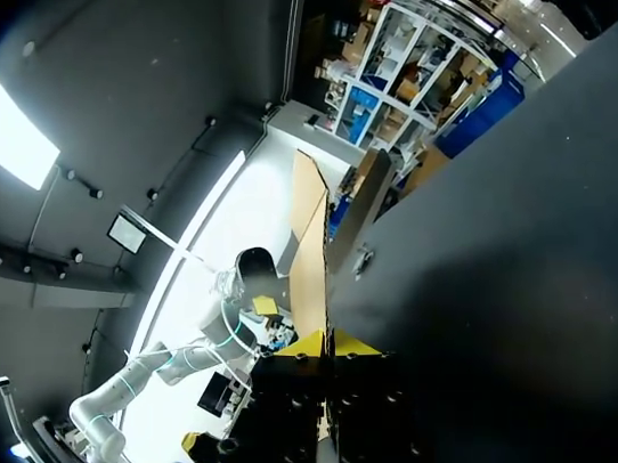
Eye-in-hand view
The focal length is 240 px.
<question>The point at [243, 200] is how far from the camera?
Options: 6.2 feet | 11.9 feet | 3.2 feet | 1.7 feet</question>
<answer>11.9 feet</answer>
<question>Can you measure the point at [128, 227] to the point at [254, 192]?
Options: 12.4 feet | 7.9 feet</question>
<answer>7.9 feet</answer>
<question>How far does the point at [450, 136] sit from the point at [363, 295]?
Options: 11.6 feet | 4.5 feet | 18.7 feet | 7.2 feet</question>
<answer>7.2 feet</answer>
